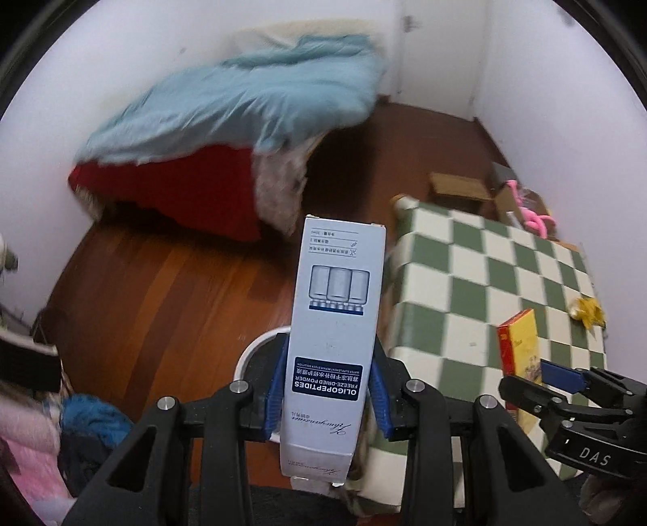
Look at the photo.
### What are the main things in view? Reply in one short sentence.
A gripper holding a tall box, a bed, a checkered table, a yellow and red box, and a wooden floor are in view.

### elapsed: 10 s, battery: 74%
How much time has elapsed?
10 s

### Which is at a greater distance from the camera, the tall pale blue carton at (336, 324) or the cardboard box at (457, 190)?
My answer is the cardboard box.

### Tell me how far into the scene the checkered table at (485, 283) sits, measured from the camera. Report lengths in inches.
Approximately 15.2 inches.

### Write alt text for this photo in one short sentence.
A black gripper holds up a tall pale box in a bedroom with a wooden floor.

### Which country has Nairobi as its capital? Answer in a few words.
Kenya

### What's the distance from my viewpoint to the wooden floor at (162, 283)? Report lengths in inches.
Looks like 35.9 inches.

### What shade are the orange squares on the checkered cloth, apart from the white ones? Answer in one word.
Green

